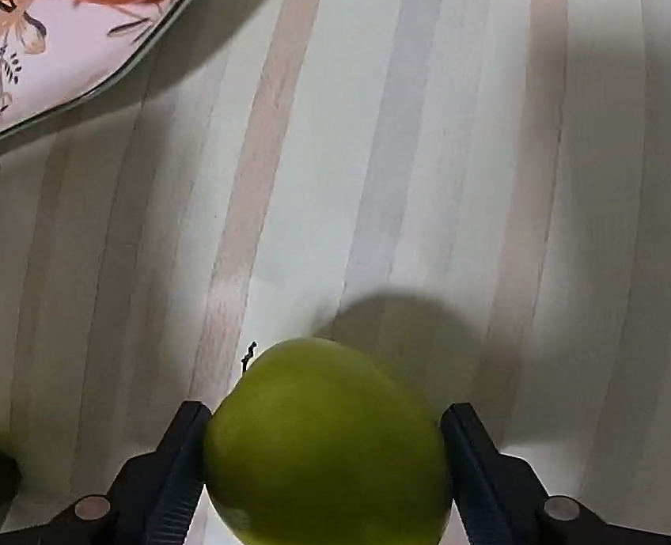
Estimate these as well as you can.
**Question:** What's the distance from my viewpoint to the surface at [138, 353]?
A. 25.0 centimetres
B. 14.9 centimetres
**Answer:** B.

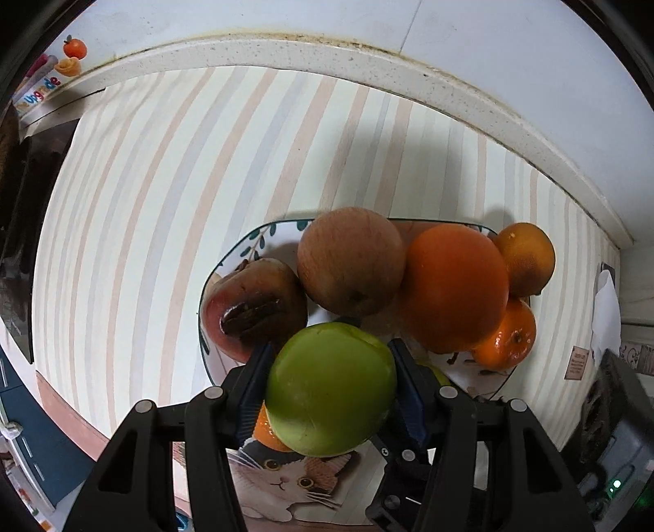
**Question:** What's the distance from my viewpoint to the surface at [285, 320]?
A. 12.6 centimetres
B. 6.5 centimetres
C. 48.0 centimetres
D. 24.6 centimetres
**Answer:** A.

